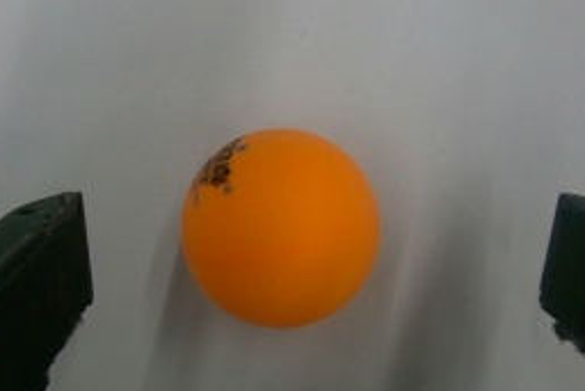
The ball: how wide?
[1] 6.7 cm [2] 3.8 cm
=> [2] 3.8 cm
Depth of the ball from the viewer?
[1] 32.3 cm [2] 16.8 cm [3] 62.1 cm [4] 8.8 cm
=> [4] 8.8 cm
